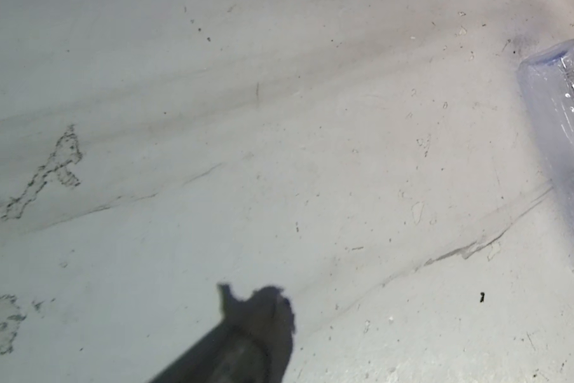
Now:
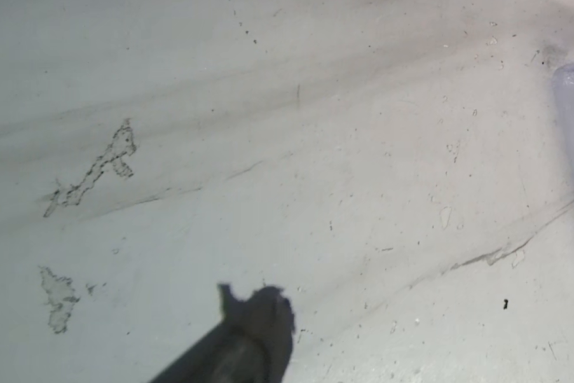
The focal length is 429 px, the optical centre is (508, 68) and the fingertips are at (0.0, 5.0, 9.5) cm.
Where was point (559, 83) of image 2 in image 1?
[525, 75]
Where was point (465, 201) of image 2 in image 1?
[438, 195]
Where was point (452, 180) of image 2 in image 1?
[424, 174]
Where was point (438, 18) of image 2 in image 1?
[404, 10]
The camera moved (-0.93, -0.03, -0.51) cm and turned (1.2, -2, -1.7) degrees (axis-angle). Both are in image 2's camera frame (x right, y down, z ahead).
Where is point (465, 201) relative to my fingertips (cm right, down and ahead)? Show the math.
Match in image 1: (438, 195)
Lens distortion: small
Without the rotation = (438, 195) rotated by (-1.2, 2, 1.7) degrees = (449, 202)
Shift in x = 449 - 465 = -16 px
Pixels from centre = 449 - 508 = -59 px
Depth = (focal length · move right - pixels from centre · move ahead) / shift = (429 · (-0.93) - (-59) · (-0.51)) / (-16) = (-398.97 - 30.09) / (-16) = -429.06 / (-16) = 26.8 cm
Right of the camera ≈ -2.7 cm
Down from the camera ≈ 7.8 cm
From the fingertips = (right, down, depth) - fingertips = (-2.7, 7.8, 26.8) - (0.0, 5.0, 9.5) = (-2.7, 2.8, 17.3) cm
Is that point where the fingertips would close? no
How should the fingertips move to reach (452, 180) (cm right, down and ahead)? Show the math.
Match in image 1: (424, 174)
Lens distortion: small
Without the rotation = (424, 174) rotated by (-1.2, 2, 1.7) degrees = (436, 181)
Shift in x = 436 - 452 = -16 px
Pixels from centre = 436 - 508 = -72 px
Depth = (focal length · move right - pixels from centre · move ahead) / shift = (429 · (-0.93) - (-72) · (-0.51)) / (-16) = (-398.97 - 36.72) / (-16) = -435.69 / (-16) = 27.2 cm
Right of the camera ≈ -3.5 cm
Down from the camera ≈ 6.7 cm
From the fingertips = (right, down, depth) - fingertips = (-3.5, 6.7, 27.2) - (0.0, 5.0, 9.5) = (-3.5, 1.7, 17.7) cm
Is that point where the fingertips would close? no
